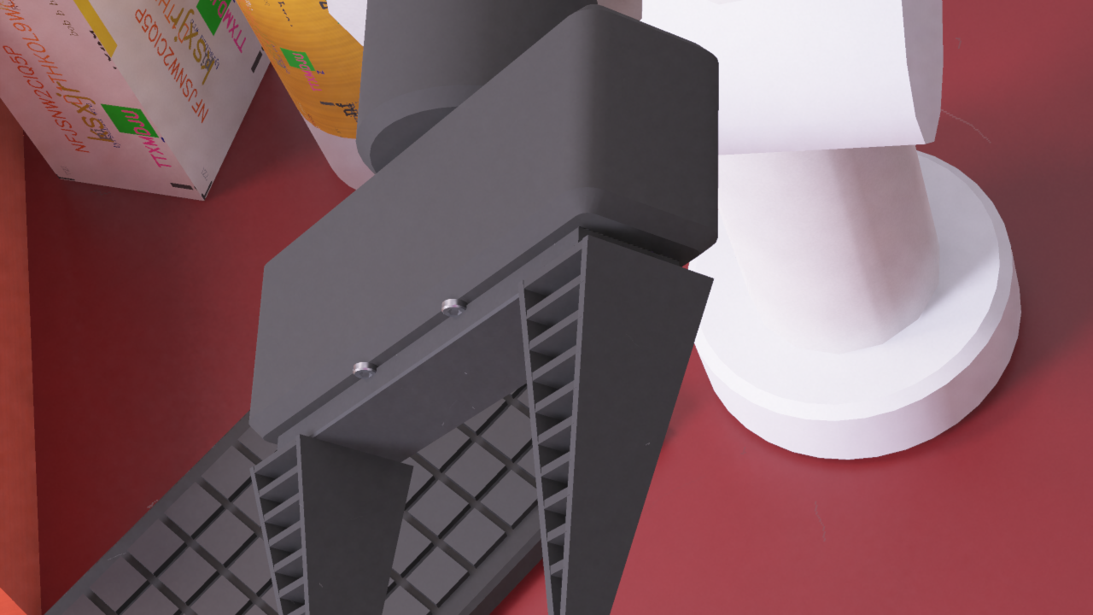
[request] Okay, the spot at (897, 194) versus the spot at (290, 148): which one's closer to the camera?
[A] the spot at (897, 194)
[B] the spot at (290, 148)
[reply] [A]
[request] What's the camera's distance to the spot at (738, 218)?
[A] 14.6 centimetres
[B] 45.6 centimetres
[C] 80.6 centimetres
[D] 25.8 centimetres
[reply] [C]
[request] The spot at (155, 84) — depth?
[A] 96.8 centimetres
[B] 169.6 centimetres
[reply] [A]
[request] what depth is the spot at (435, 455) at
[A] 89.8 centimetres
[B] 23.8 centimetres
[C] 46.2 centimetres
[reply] [A]
